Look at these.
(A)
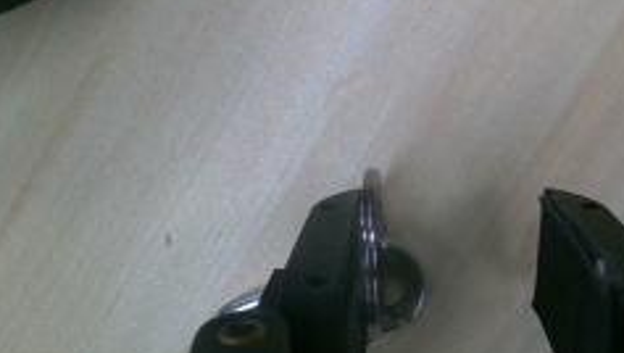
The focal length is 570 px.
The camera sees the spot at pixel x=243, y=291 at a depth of 12 centimeters.
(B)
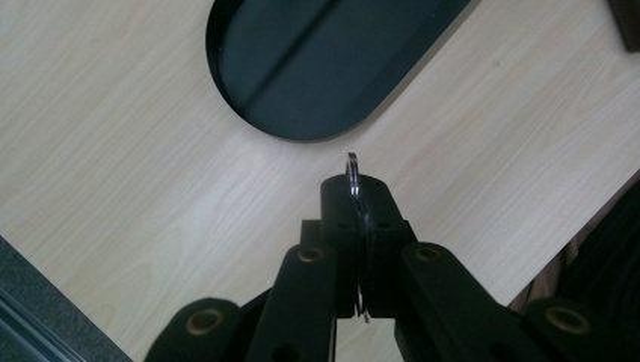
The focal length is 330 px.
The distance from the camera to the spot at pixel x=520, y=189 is 28 centimeters.
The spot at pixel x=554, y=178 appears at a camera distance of 28 centimeters.
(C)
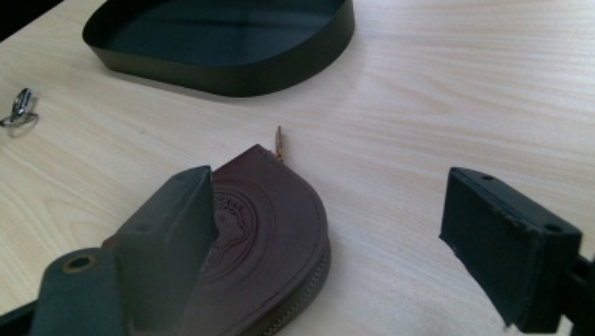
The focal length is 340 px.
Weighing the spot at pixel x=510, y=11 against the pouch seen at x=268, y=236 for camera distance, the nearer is the pouch seen at x=268, y=236.
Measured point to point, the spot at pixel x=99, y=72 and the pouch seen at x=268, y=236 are 30 centimeters apart.
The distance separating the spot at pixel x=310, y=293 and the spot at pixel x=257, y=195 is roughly 5 centimeters.
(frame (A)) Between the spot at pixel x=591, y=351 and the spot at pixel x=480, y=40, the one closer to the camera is the spot at pixel x=591, y=351.
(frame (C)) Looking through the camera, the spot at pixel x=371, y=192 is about 18 centimeters away.
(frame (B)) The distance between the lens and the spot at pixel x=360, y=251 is 8 centimeters.
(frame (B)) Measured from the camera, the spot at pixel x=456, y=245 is 28 centimeters away.
